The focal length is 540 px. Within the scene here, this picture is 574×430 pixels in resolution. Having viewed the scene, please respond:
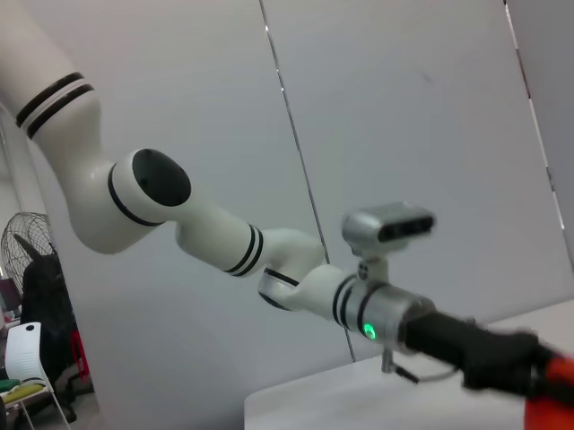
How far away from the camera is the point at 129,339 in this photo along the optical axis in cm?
88.3

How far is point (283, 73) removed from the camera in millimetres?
902

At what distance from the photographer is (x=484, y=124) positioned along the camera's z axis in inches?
37.32

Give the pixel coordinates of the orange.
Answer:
[551, 416]

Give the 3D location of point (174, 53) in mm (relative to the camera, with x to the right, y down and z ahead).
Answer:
(-192, -264, 882)

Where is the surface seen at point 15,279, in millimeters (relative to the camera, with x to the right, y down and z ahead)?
(-1775, 408, 3510)

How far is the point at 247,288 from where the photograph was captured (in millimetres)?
907

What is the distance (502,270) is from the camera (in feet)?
3.160

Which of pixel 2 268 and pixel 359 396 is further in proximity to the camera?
pixel 2 268

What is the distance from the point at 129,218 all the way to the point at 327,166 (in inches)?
18.06

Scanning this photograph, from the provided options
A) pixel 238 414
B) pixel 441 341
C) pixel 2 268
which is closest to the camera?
pixel 441 341

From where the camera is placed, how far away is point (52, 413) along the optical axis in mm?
3815

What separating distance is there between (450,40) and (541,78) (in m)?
0.165

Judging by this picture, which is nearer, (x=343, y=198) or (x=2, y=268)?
(x=343, y=198)

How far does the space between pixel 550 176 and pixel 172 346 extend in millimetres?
714

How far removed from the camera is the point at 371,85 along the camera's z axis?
0.920 meters

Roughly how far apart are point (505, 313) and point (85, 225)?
2.433ft

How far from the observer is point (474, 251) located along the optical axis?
3.134 feet
